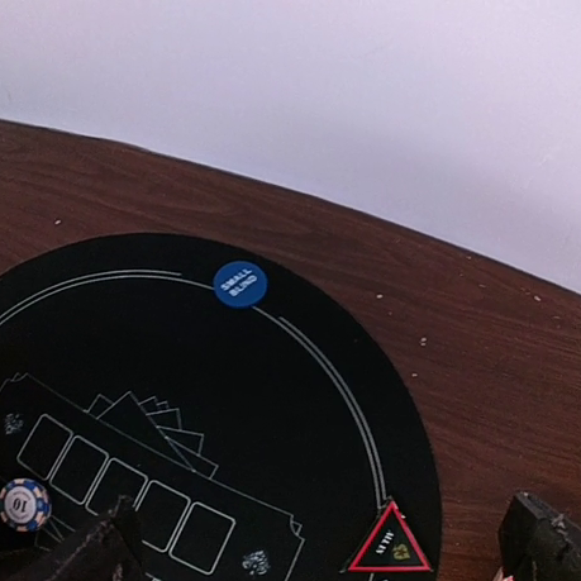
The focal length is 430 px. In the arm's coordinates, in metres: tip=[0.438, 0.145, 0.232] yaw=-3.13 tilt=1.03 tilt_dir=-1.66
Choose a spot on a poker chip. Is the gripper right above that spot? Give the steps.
Poker chip: at (24, 503)
Where the gripper would land: (279, 550)
Error right in the picture ≈ -0.190 m
Error up in the picture ≈ 0.009 m
Picture right, in the arm's axes = (cos(yaw), sin(yaw)) = (cos(-3.13), sin(-3.13)) = (-1.000, -0.012)
Picture up, in the arm's axes = (-sin(yaw), cos(yaw)) = (0.012, -1.000)
Move = error right × picture right + error up × picture up = -0.190 × (-1.000, -0.012) + 0.009 × (0.012, -1.000) = (0.190, -0.007) m
New position = tip + move = (0.438, 0.145) + (0.190, -0.007) = (0.628, 0.138) m
Distance to move = √(0.190² + (-0.007)²) = 0.190 m
Lined up (within 0.02 m)? 0.190 ≥ 0.02, so no
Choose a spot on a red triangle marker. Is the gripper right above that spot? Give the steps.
Red triangle marker: at (390, 549)
Where the gripper would land: (279, 550)
Error right in the picture ≈ 0.079 m
Error up in the picture ≈ -0.002 m
Picture right, in the arm's axes = (cos(yaw), sin(yaw)) = (cos(-3.13), sin(-3.13)) = (-1.000, -0.012)
Picture up, in the arm's axes = (-sin(yaw), cos(yaw)) = (0.012, -1.000)
Move = error right × picture right + error up × picture up = 0.079 × (-1.000, -0.012) + (-0.002) × (0.012, -1.000) = (-0.079, 0.001) m
New position = tip + move = (0.438, 0.145) + (-0.079, 0.001) = (0.359, 0.146) m
Distance to move = √((-0.079)² + 0.001²) = 0.079 m
Lined up (within 0.02 m)? 0.079 ≥ 0.02, so no
